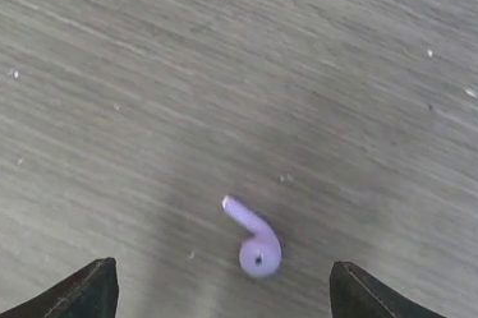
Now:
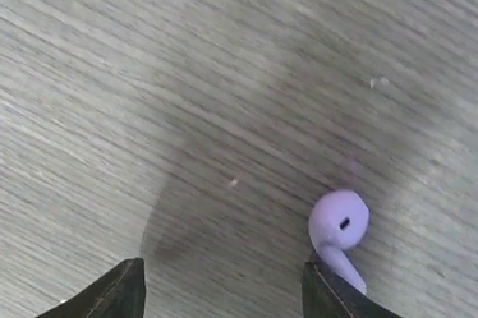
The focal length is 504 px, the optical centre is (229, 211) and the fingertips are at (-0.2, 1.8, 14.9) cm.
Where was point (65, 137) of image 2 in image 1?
[67, 230]
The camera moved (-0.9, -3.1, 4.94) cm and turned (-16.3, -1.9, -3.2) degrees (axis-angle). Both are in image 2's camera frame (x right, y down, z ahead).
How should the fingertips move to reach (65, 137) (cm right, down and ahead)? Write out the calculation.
Same point in image 1: (67, 230)
Lens distortion: small
Without the rotation = (67, 230) rotated by (16.3, 1.9, 3.2) degrees = (84, 76)
Parallax in y = 76 - 137 = -61 px
Pixels from centre = 76 - 211 = -135 px
Depth = (focal length * move down - pixels from centre * move ahead) / parallax = (504 * (-3.1) - (-135) * 4.94) / (-61) = (-1562.4 - (-666.9)) / (-61) = -895.5 / (-61) = 14.7 cm
Right of the camera = (x - centre x) * depth / focal length = (65 - 229) * 14.7 / 504 = -4.8 cm
Down from the camera = (y - centre y) * depth / focal length = (137 - 211) * 14.7 / 504 = -2.2 cm
Offset = (right, down, depth) - fingertips = (-4.8, -2.2, 14.7) - (-0.2, 1.8, 14.9) = (-4.6, -4.0, -0.2) cm
Between the fingers? no
